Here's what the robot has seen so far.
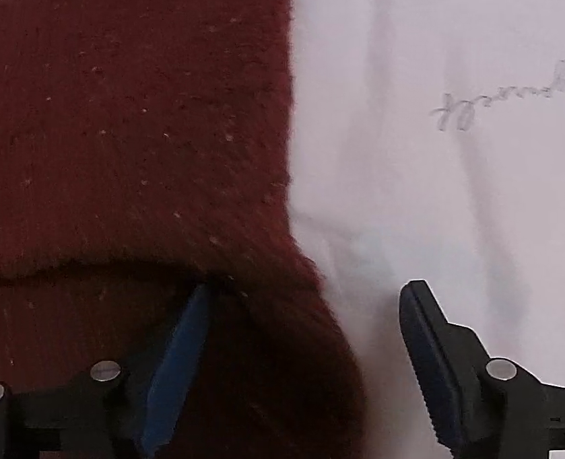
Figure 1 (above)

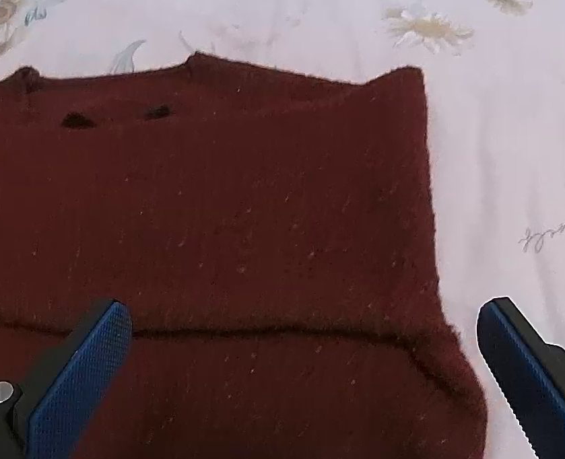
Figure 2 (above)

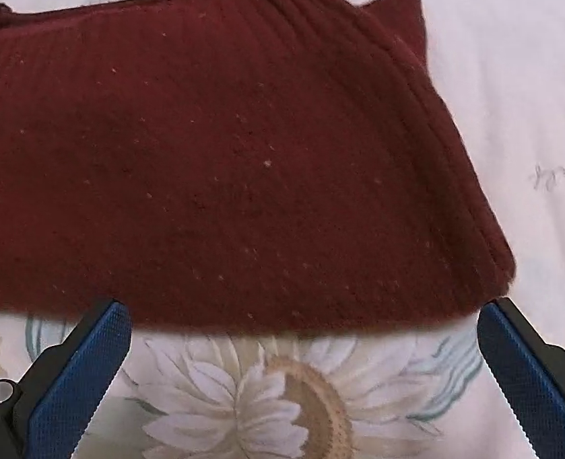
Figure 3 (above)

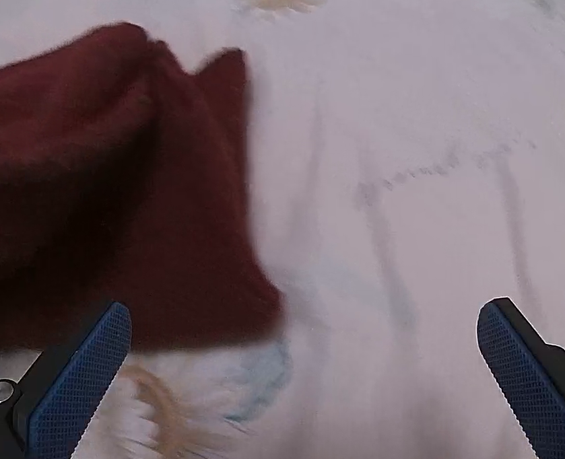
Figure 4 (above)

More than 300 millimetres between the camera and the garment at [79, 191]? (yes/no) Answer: no
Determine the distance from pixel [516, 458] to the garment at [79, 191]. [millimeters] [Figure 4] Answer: 283
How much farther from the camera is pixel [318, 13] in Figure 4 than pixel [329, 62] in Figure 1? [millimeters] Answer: 166
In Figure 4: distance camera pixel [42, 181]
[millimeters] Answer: 202
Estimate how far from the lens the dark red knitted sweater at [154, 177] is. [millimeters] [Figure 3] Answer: 195
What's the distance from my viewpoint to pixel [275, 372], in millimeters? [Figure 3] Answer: 174
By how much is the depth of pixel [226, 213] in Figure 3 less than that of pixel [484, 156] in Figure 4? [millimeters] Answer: 57
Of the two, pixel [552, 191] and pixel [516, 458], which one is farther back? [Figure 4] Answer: pixel [552, 191]
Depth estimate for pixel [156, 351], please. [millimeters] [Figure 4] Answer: 227
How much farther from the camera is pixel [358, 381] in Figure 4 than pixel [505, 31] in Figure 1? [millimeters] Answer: 48
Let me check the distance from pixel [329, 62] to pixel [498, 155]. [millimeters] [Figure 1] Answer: 78
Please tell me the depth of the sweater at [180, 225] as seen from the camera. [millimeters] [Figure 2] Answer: 238
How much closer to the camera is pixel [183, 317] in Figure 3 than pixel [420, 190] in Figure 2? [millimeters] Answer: 54
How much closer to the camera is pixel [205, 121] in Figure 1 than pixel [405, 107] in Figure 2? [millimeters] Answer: 111
